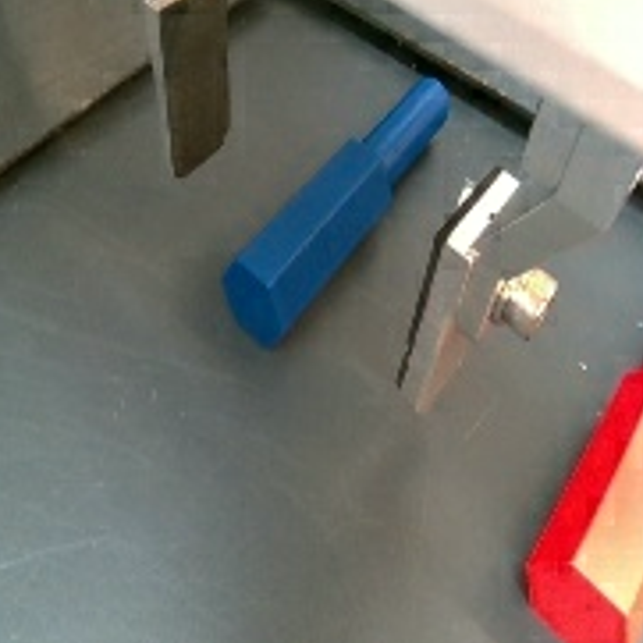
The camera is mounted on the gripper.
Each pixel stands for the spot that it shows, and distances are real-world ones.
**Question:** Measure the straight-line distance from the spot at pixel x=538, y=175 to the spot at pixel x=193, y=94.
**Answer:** 9.7 cm.

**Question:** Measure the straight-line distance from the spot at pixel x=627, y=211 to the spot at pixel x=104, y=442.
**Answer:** 18.3 cm.

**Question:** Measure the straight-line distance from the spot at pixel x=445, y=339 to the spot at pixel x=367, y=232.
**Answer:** 6.9 cm.

